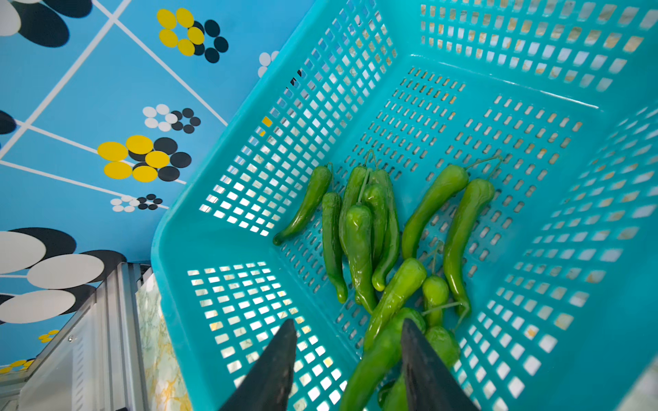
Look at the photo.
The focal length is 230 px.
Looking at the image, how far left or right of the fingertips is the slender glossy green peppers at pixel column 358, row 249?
1.6cm to the right

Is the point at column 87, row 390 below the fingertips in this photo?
yes

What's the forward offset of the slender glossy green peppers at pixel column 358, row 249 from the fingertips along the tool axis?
9.7cm

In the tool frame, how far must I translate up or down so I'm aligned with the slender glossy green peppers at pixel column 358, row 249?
3.4cm down

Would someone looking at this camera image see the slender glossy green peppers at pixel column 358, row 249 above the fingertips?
yes

